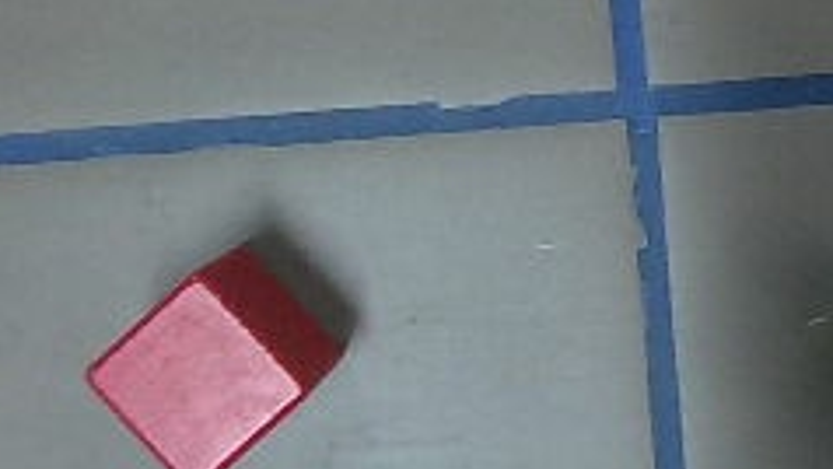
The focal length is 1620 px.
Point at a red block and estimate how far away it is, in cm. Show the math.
Pixel: (229, 351)
Opposite edges: (140, 435), (292, 295)
Apparent size = √((292 − 140)² + (435 − 295)²) = 207 px
Physical size ≈ 6.2 cm
Distance = focal length × physical size / apparent size = 1620 × 6.2 / 207 = 48.5 cm
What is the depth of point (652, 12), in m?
0.511
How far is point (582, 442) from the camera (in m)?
0.524
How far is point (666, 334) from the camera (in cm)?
52.0
